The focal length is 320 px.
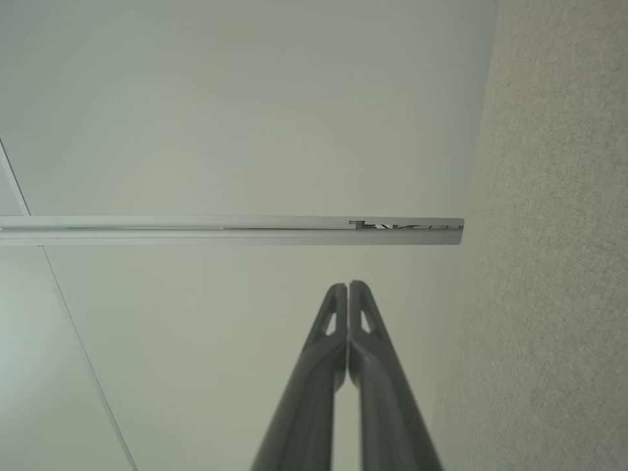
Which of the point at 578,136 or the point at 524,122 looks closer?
the point at 578,136

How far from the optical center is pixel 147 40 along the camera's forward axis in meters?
0.659

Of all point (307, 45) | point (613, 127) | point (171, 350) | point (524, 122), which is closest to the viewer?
point (613, 127)

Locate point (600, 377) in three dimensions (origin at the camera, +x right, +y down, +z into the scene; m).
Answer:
(0.151, 0.074, 0.148)

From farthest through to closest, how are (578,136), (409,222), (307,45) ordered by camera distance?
(409,222) → (307,45) → (578,136)

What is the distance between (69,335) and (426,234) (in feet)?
3.186

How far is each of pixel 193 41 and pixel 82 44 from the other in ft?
0.725

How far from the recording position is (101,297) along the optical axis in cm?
86.0

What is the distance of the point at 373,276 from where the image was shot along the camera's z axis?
2.545 ft

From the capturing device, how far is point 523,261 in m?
0.231

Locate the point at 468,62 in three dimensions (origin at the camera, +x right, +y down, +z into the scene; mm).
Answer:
(294, -331, 613)

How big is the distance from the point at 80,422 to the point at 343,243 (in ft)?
3.330

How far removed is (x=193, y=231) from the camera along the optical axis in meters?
0.781

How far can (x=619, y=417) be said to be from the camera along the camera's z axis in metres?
0.135

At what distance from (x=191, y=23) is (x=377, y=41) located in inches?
13.67

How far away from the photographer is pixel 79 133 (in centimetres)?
73.0

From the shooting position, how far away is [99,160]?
0.746 metres

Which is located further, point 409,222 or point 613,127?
point 409,222

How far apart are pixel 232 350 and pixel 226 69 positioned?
0.681 meters

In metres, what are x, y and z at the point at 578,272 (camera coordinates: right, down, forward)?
(0.154, 0.021, 0.172)

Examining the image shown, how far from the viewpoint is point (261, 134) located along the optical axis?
69.6 centimetres

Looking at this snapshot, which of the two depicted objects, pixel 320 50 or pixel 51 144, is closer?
pixel 320 50

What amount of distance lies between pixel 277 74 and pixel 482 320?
582 mm
